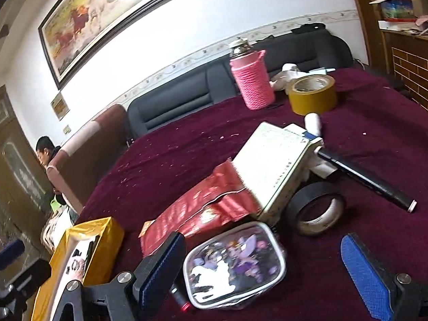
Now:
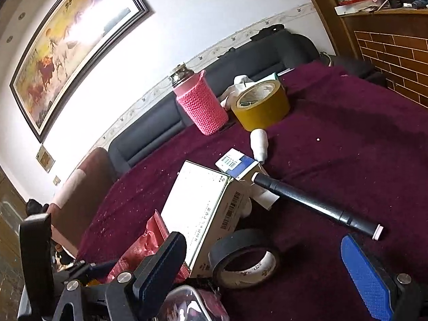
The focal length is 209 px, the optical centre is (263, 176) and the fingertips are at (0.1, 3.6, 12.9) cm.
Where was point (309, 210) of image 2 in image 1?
[362, 182]
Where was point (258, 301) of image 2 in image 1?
[318, 248]
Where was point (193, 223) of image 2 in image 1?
[272, 172]
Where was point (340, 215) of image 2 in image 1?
[386, 190]
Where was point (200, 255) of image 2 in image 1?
[279, 198]
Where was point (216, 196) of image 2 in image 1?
[297, 154]
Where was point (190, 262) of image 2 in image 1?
[266, 204]
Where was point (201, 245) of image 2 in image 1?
[281, 189]
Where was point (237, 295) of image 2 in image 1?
[300, 239]
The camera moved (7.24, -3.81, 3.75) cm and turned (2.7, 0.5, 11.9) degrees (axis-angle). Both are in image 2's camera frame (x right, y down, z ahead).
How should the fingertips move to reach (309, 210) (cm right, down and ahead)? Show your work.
In image 1: (362, 182)
Lens distortion: too large to triangulate
Estimated depth: about 19.3 cm
Right of the camera: about 4.4 cm
Down from the camera: about 3.2 cm
Offset = (right, down, depth) - fingertips = (4.4, 3.2, 19.3) - (0.1, 3.6, 12.9) = (4.3, -0.4, 6.4) cm
If I closed now, would that point be between the fingertips? no
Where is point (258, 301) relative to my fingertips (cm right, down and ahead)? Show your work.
In image 1: (318, 248)
Lens distortion: too large to triangulate
Estimated depth: about 15.6 cm
Right of the camera: about -0.4 cm
Down from the camera: about 10.8 cm
Offset = (right, down, depth) - fingertips = (-0.4, 10.8, 15.6) - (0.1, 3.6, 12.9) = (-0.5, 7.2, 2.7) cm
If I closed now, would that point be between the fingertips? no
